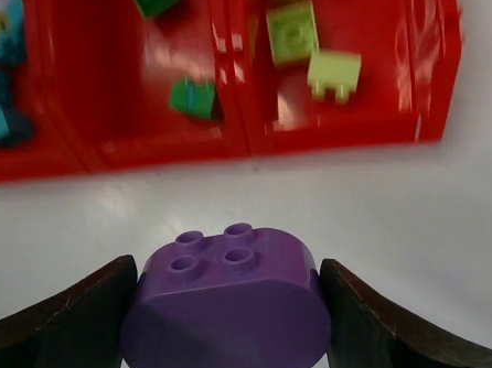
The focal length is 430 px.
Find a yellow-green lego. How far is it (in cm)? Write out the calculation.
Location: (333, 71)
Edges: (308, 74), (358, 79)
Span in pixels = sqrt((358 - 308)^2 + (79 - 74)^2) = 50 px
Actual span ≈ 3.2 cm
Distance from the camera = focal length * actual span / span in pixels = 430 * 3.2 / 50 = 27.5 cm
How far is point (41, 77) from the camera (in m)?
0.269
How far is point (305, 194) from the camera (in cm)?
31.8
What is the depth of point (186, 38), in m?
0.324
